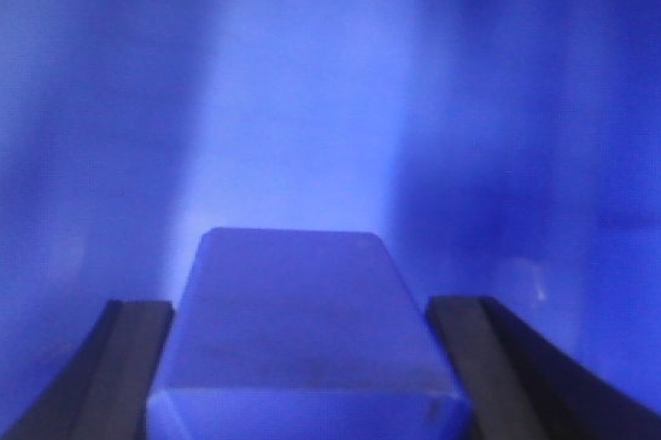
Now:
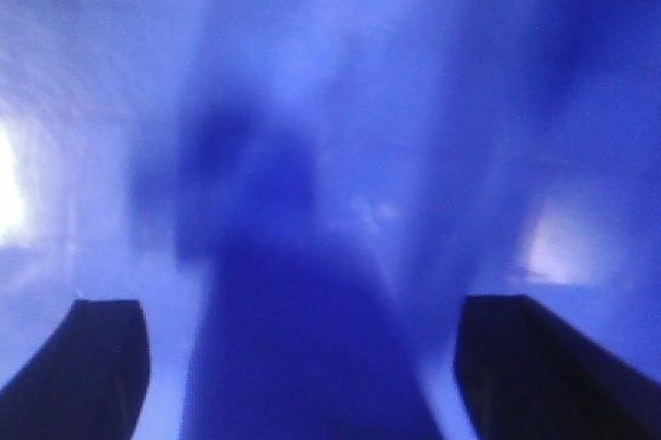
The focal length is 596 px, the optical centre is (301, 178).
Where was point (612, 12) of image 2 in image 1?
[468, 23]
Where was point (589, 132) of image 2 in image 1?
[466, 75]
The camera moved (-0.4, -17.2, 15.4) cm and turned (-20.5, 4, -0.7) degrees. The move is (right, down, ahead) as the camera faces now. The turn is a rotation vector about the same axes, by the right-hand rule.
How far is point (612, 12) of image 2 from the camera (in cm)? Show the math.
Match in image 1: (468, 23)
Lens distortion: small
Without the rotation = (468, 23) rotated by (20.5, -4, 0.7) degrees = (453, -232)
Parallax in y = -232 − 12 = -244 px
Pixels from centre = -232 − 178 = -410 px
Depth = (focal length × move down − pixels from centre × move ahead) / parallax = (596 × (-17.2) − (-410) × 15.4) / (-244) = (-10251.2 − (-6314)) / (-244) = -3937.2 / (-244) = 16.1 cm
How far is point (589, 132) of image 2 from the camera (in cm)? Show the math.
Match in image 1: (466, 75)
Lens distortion: small
Without the rotation = (466, 75) rotated by (20.5, -4, 0.7) degrees = (444, -164)
Parallax in y = -164 − 132 = -296 px
Pixels from centre = -164 − 178 = -342 px
Depth = (focal length × move down − pixels from centre × move ahead) / parallax = (596 × (-17.2) − (-342) × 15.4) / (-296) = (-10251.2 − (-5266.8)) / (-296) = -4984.4 / (-296) = 16.8 cm
